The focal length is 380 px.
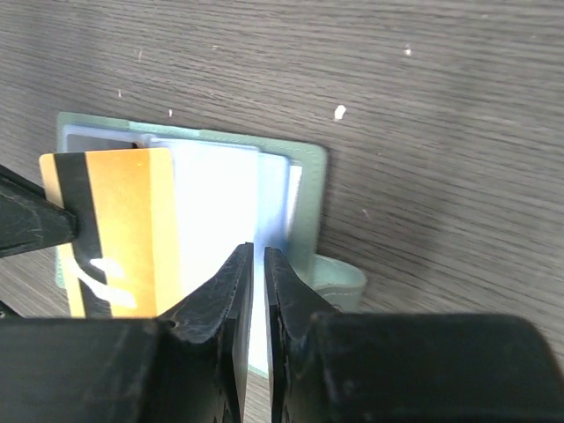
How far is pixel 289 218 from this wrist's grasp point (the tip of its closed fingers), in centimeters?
2.0

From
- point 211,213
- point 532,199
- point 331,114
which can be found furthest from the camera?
point 211,213

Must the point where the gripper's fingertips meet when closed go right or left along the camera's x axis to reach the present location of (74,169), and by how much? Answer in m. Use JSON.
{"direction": "left", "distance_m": 0.076}

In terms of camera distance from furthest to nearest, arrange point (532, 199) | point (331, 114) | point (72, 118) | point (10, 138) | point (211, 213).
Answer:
1. point (10, 138)
2. point (72, 118)
3. point (211, 213)
4. point (331, 114)
5. point (532, 199)

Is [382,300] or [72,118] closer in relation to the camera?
[382,300]

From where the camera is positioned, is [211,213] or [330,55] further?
[211,213]

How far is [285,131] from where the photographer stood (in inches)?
5.84

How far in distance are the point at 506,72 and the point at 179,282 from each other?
0.487 feet

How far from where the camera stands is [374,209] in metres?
0.14

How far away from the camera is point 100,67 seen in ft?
0.62

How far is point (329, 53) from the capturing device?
0.14 m

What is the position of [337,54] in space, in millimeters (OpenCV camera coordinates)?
(19, -55, 135)

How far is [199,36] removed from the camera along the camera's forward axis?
0.522ft

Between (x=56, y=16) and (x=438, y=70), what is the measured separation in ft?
0.64

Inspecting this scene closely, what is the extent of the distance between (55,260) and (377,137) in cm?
21.3

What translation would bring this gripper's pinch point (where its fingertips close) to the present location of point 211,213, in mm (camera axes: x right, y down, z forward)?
(-20, -16, 12)

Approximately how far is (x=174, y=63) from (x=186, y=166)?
0.155 ft

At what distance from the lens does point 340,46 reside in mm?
134

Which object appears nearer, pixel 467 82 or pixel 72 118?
pixel 467 82

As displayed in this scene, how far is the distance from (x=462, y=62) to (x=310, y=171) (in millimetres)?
60

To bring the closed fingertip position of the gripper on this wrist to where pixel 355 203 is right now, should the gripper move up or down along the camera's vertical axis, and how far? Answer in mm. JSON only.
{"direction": "up", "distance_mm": 20}

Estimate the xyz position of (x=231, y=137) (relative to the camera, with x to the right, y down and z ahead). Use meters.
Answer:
(-0.021, -0.031, 0.157)

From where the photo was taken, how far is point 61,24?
197 millimetres

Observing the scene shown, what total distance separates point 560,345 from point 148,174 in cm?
15.9

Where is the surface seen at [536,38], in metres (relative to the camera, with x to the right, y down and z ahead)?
(0.071, -0.048, 0.109)

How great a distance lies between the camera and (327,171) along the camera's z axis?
14.3 centimetres

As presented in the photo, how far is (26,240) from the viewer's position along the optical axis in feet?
0.49
